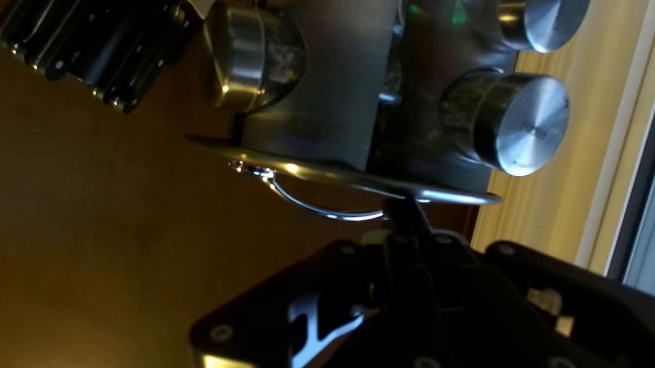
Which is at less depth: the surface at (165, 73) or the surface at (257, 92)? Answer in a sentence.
The closer one is the surface at (257, 92).
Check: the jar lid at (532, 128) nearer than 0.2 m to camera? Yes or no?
Yes
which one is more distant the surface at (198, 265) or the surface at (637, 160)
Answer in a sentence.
It would be the surface at (198, 265).
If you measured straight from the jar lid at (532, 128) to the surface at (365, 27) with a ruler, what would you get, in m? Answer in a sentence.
I'd say 0.081 m.
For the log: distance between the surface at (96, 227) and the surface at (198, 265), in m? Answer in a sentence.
The distance is about 0.118 m.
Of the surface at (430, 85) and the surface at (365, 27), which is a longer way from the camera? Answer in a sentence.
The surface at (430, 85) is farther.
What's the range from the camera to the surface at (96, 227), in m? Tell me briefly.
Roughly 0.416 m from the viewpoint.
